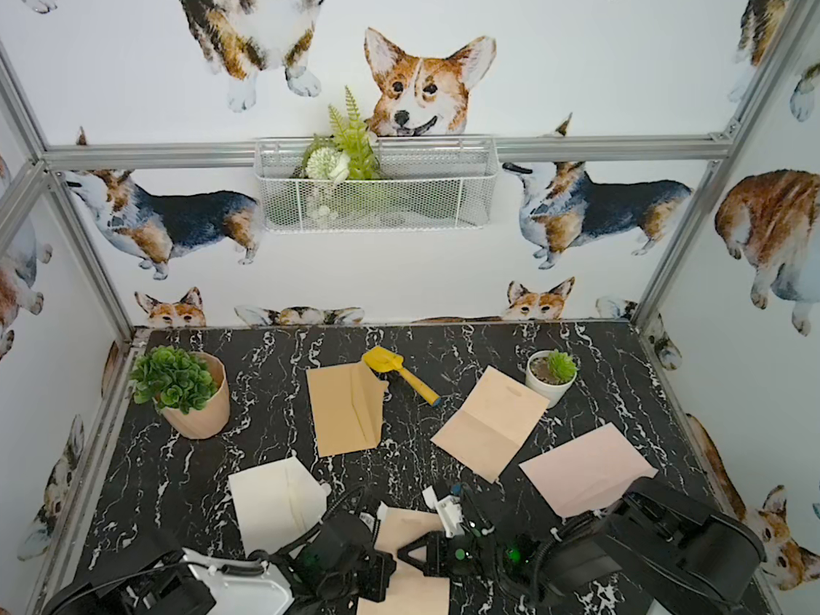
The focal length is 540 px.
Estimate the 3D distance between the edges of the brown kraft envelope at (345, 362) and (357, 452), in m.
0.205
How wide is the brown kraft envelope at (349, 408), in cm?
14.8
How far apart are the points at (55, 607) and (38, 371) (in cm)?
46.6
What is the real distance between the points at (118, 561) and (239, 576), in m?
0.115
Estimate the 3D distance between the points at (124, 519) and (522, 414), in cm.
76.0
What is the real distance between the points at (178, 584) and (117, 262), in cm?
83.3
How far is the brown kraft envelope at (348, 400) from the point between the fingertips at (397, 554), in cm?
33.2
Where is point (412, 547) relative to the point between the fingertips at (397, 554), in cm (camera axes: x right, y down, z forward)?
2.2, -1.9, -2.3
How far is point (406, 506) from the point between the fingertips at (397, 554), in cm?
9.0
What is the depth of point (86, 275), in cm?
110.6
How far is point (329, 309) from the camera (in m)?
1.247
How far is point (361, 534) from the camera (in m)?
0.714
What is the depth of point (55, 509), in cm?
98.3
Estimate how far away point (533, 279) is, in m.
1.191
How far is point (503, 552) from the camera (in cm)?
73.6
